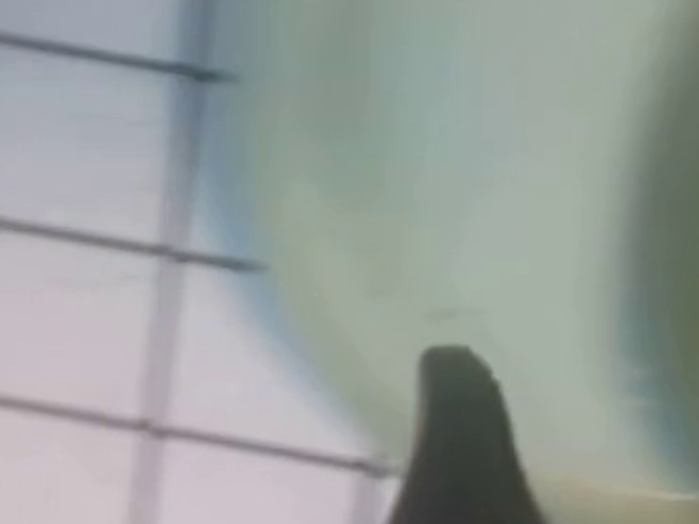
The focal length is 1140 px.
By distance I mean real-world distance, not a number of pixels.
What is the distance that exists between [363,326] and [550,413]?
4.5 centimetres

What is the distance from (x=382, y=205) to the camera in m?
0.243

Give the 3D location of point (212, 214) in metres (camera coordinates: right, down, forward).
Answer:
(-0.030, -0.010, 0.246)

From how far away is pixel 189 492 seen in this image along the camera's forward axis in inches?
10.05

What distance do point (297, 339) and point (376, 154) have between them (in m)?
0.043

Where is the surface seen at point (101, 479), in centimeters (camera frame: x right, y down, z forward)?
(-5.5, 4.8, 25.4)

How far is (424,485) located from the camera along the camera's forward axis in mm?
87

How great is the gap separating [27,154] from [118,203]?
0.022m

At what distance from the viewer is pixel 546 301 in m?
0.248

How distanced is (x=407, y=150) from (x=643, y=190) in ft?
0.164

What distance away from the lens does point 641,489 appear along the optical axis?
0.253 meters

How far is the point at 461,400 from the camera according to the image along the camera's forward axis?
0.103 metres

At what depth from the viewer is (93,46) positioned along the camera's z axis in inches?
9.37

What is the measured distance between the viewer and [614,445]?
0.830 feet

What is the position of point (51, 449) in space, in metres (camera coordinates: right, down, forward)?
(-0.066, 0.042, 0.253)

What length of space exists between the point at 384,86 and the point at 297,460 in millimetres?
84

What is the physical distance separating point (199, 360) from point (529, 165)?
83 millimetres

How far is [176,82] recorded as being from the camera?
239 mm
